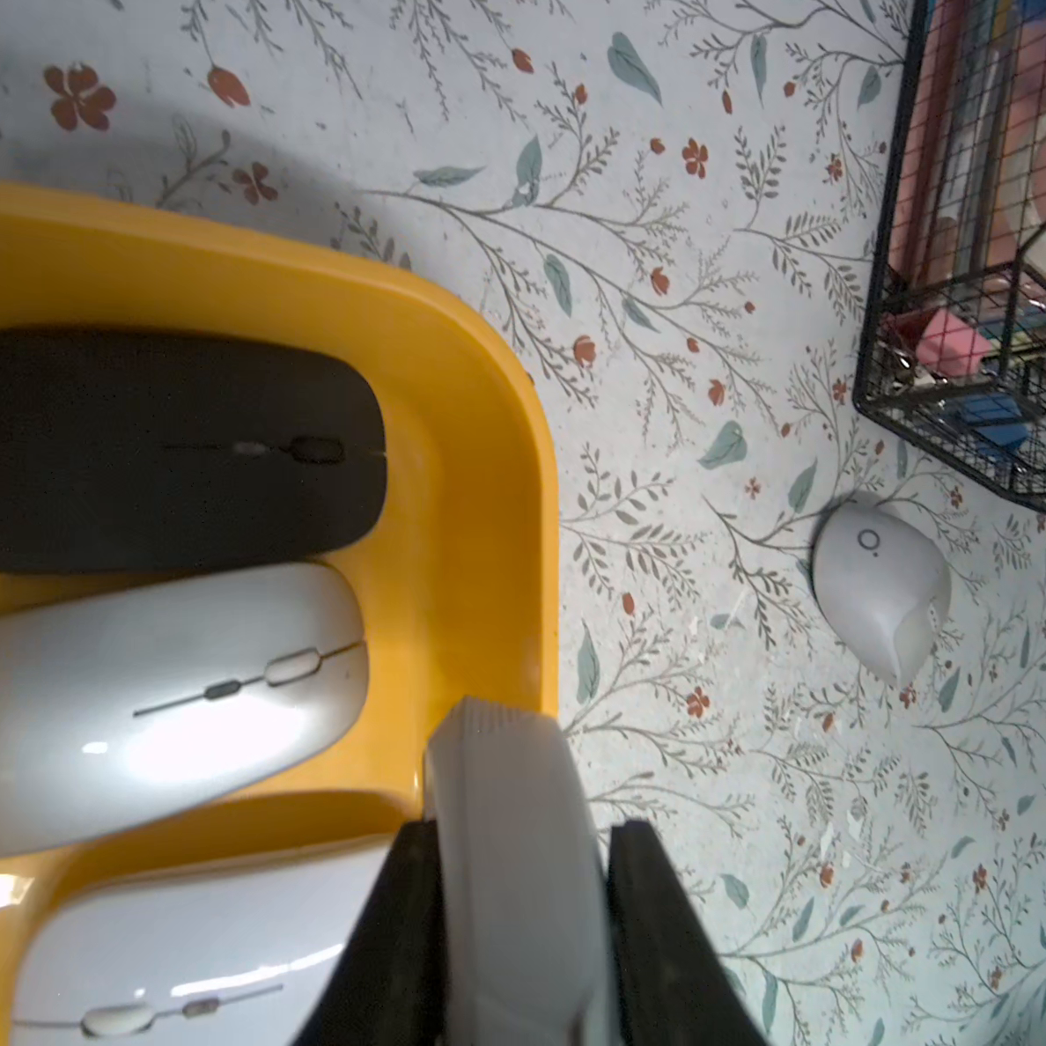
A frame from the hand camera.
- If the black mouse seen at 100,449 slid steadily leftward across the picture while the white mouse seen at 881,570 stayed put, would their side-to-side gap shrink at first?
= no
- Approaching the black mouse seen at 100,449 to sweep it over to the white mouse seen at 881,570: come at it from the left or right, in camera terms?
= left
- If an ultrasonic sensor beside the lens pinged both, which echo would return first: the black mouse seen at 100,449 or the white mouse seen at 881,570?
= the black mouse
